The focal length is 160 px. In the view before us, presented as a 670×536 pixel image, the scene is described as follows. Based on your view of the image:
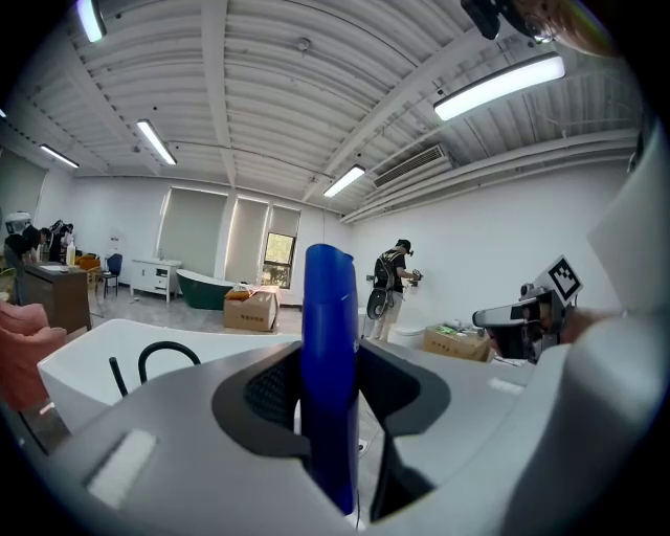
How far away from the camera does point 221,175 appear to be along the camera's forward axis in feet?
9.243

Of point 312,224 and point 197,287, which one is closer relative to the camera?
point 197,287

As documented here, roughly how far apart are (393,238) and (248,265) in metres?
3.412

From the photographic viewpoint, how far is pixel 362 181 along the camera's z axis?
2.926 metres

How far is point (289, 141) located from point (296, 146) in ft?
0.450

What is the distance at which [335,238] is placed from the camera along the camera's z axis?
4.524m

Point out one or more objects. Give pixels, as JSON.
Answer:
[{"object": "blue bottle", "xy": [330, 378]}]

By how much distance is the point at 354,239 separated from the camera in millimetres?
4546

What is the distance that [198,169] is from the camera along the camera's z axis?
2.473 m

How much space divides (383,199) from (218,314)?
12.618ft

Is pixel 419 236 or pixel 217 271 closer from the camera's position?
pixel 419 236

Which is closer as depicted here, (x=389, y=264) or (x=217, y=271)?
(x=389, y=264)

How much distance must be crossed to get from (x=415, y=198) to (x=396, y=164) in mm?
827

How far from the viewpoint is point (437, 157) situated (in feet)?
5.163

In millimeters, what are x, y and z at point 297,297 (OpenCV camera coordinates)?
(-889, 868, 4083)

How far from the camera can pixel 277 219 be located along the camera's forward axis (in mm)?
3914

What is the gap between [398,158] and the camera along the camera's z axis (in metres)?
2.063

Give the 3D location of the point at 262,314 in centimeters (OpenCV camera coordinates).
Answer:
(-104.4, 74.9, 221.8)
